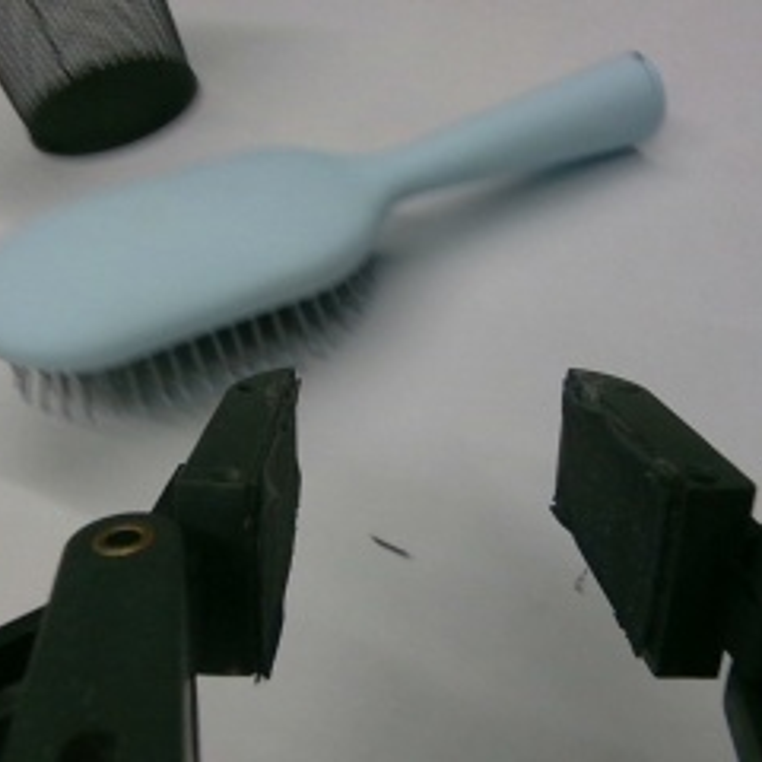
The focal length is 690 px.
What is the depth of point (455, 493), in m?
0.167
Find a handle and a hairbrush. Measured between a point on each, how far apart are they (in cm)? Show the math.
Handle: at (582, 119), depth ≈ 22.2 cm
Hairbrush: at (141, 293), depth ≈ 17.0 cm
Gap across the image ≈ 14.0 cm
Depth gap = 22.2 - 17.0 = 5.2 cm
Straight-line distance = √(gap across the image² + depth gap²) = √(14.0² + 5.2²) = 14.9 cm
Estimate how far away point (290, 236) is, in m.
0.180
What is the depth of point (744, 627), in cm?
7.0
